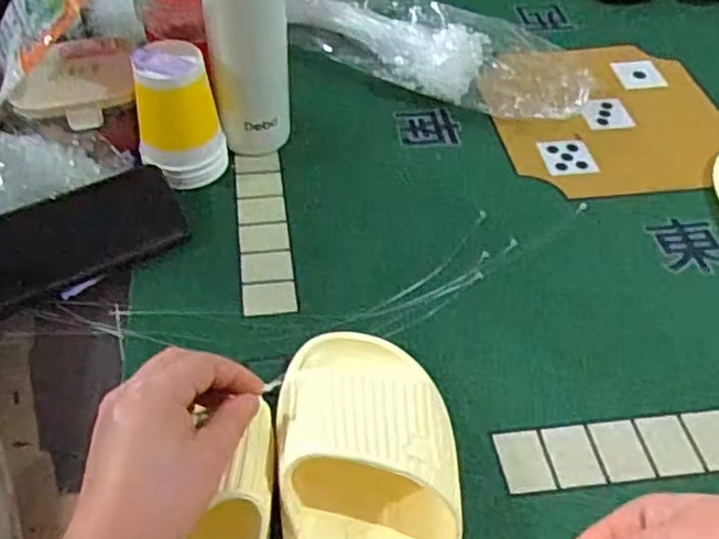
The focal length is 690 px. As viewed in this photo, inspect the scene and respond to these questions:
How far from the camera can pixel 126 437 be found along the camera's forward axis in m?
0.326

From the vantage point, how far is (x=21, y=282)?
49.2cm

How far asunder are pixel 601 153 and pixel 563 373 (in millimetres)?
248

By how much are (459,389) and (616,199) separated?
23.8 centimetres

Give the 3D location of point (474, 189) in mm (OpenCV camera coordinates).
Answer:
(97, -68, 592)

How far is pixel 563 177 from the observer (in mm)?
610

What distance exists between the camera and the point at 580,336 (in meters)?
0.499

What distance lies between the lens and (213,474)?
345 mm

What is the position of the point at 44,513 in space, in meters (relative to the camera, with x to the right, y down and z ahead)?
(-0.185, 0.143, 0.398)

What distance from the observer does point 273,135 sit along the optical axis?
0.605m

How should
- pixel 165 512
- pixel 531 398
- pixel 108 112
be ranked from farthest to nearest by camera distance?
pixel 108 112 → pixel 531 398 → pixel 165 512

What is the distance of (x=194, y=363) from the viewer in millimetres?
360

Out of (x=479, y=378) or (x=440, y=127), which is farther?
(x=440, y=127)

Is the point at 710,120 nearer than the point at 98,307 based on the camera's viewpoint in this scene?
No

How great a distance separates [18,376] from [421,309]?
28.4cm

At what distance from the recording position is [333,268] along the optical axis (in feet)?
1.743

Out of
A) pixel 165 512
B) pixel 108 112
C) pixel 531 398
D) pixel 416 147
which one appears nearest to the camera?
pixel 165 512

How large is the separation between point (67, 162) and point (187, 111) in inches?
4.04

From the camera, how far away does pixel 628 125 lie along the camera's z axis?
2.173 ft

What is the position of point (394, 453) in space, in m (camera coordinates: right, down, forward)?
(0.018, 0.097, 0.367)

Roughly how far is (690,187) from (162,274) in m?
0.444

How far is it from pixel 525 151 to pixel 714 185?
156 millimetres

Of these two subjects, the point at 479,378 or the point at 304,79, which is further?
the point at 304,79
